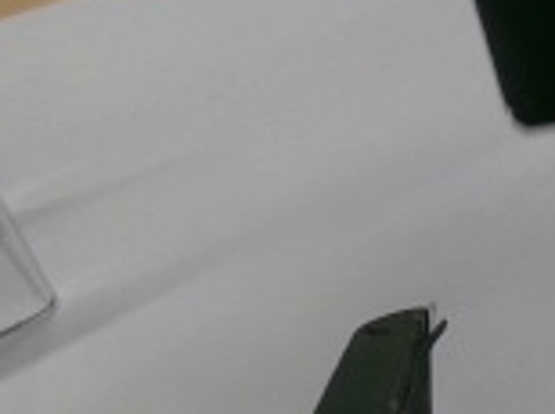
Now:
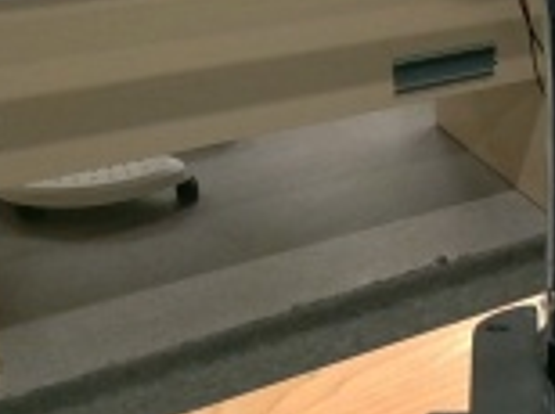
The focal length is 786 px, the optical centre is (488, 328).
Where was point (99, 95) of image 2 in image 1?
out of view
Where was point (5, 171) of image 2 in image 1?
out of view
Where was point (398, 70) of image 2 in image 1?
out of view
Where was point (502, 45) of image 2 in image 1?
out of view
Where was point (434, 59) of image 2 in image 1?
out of view
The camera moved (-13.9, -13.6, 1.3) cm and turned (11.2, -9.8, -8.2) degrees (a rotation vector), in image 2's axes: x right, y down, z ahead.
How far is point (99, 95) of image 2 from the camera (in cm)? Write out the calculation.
Same point in image 1: out of view, so can't triangulate
Depth by eye ≈ 120.1 cm
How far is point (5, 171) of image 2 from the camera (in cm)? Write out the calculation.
Same point in image 1: out of view, so can't triangulate
Depth by eye ≈ 119.3 cm
